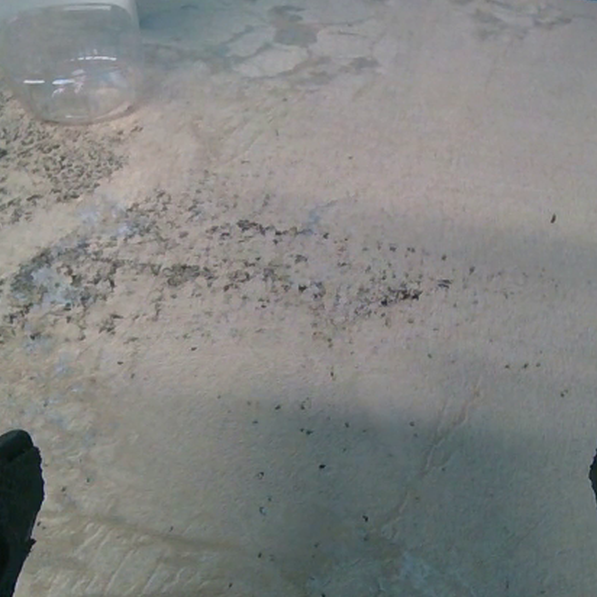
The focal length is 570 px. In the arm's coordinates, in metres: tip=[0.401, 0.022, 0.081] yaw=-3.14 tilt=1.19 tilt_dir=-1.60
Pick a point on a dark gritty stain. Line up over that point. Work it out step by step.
Dark gritty stain: at (207, 255)
Going straight down, the gripper lands at: (296, 567)
Offset right in the picture ≈ -0.036 m
Offset up in the picture ≈ 0.109 m
Picture right, in the arm's axes = (cos(yaw), sin(yaw)) = (cos(-3.14), sin(-3.14)) = (-1.000, -0.002)
Picture up, in the arm's axes = (-sin(yaw), cos(yaw)) = (0.002, -1.000)
Move = offset right × picture right + offset up × picture up = -0.036 × (-1.000, -0.002) + 0.109 × (0.002, -1.000) = (0.036, -0.109) m
Target = tip + move = (0.401, 0.022) + (0.036, -0.109) = (0.437, -0.087) m
Length of the move = √(0.036² + (-0.109)²) = 0.115 m
Lined up already (within 0.02 m)? 0.115 ≥ 0.02, so no
